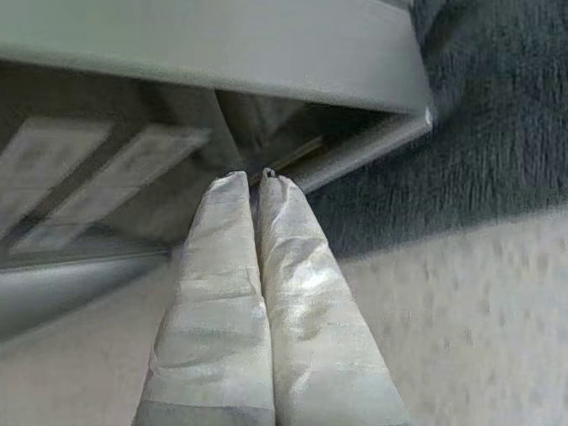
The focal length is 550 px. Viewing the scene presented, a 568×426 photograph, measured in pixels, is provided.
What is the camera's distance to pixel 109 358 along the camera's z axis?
25.4cm

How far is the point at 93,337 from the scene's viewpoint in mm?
263

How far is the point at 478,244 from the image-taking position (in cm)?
15.3

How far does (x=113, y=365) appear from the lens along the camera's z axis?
0.828 ft

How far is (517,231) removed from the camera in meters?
0.147

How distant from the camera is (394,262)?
0.168 m

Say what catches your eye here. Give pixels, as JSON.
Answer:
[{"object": "dark cloth", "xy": [542, 103]}]
